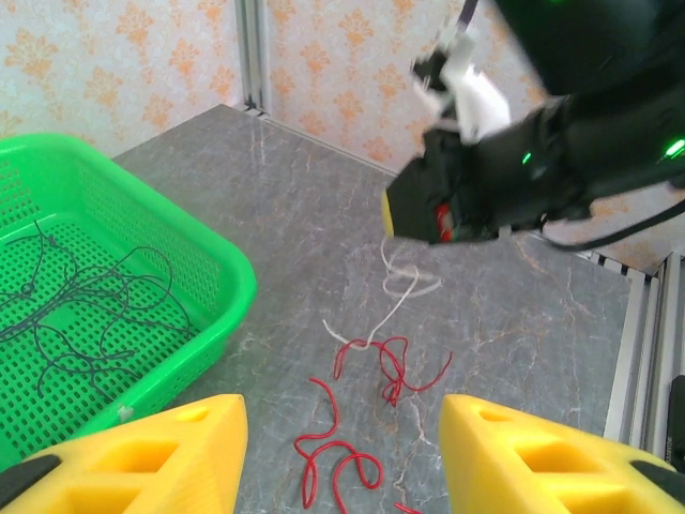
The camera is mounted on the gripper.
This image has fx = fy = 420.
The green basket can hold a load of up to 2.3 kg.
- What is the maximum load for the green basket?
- 2.3 kg
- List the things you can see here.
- A green basket, dark, red and white strings, yellow gripper fingers, a black robot arm, a grey table and floral wallpaper.
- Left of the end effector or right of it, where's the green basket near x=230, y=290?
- Left.
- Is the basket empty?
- No, it has dark strings in it.
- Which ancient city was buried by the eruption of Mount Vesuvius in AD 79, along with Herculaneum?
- Pompeii
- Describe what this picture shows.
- A robot's yellow gripper fingers hover over a grey marbled table with red and white strings on it, next to a green basket holding dark strings, while a black robot arm reaches in from the right.
